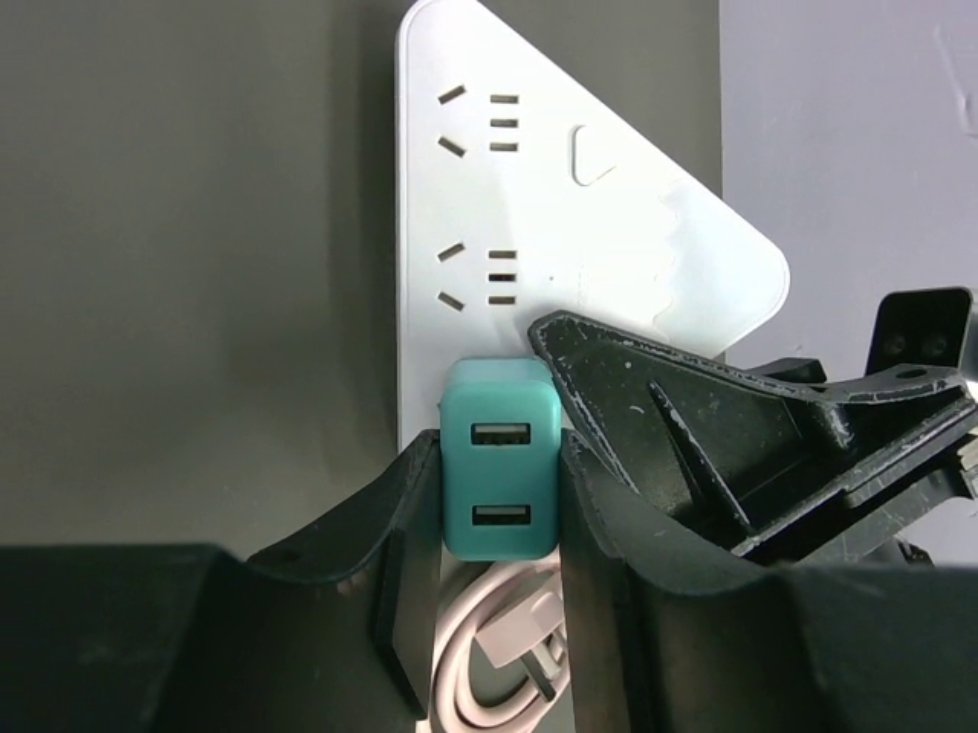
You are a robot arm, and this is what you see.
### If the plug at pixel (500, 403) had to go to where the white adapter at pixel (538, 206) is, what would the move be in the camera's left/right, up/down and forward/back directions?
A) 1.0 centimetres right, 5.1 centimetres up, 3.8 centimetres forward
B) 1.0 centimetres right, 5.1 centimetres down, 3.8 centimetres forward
A

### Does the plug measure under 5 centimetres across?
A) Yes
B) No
A

